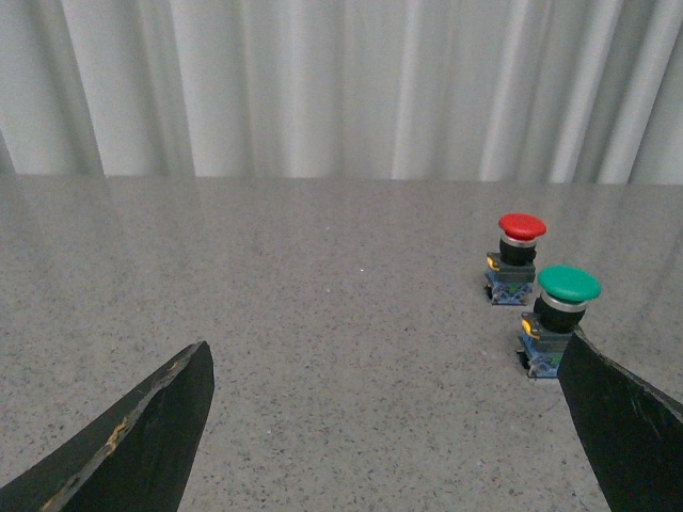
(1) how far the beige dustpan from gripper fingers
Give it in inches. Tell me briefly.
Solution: I don't see any beige dustpan in this image.
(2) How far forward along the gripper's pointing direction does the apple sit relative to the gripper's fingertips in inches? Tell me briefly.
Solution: I can't tell, because I don't see any apple.
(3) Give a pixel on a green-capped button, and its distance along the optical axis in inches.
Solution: (558, 319), 11.0 in
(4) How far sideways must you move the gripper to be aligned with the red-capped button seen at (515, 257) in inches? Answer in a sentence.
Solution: Laterally, the red-capped button seen at (515, 257) lies away from the gripper tips by 5.5 in to the right.
